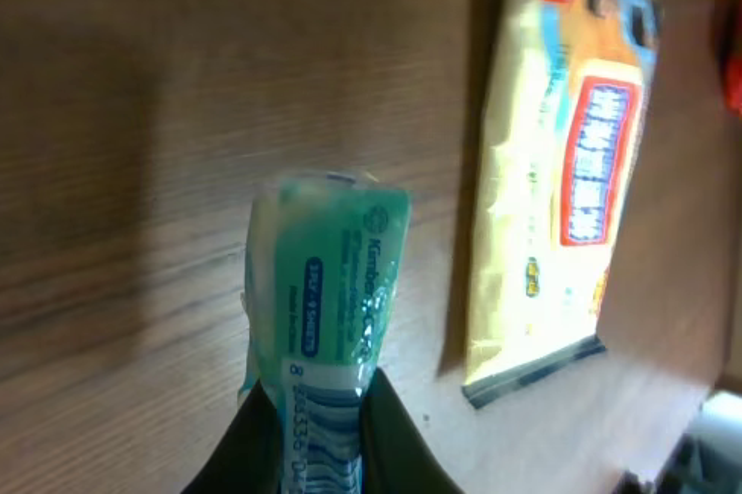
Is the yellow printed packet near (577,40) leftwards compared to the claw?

no

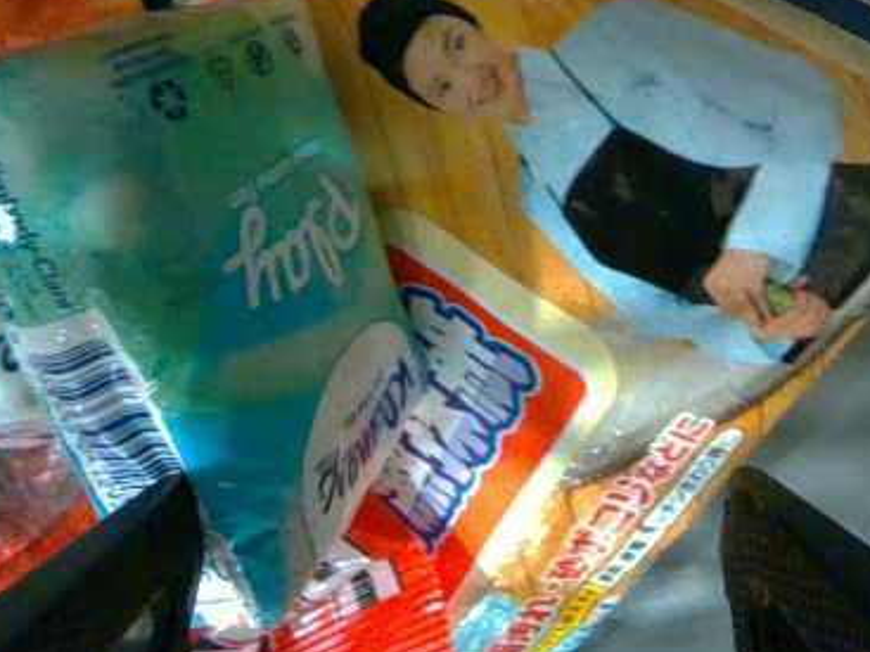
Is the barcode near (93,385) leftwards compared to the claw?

yes

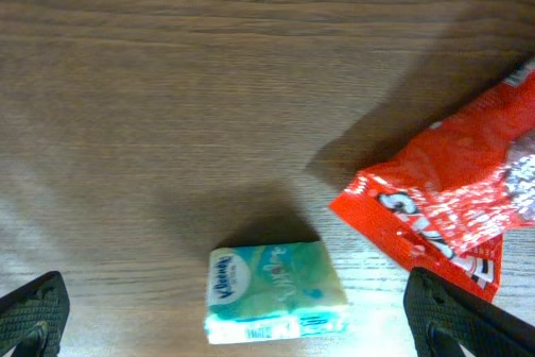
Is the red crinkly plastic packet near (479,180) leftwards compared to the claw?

no

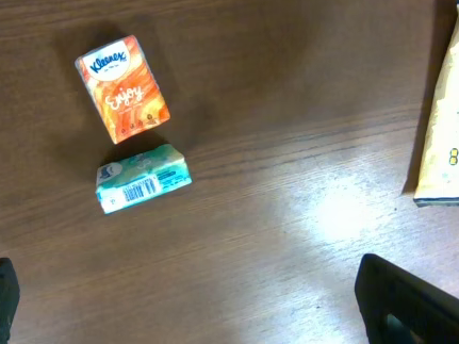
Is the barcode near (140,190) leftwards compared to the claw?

yes

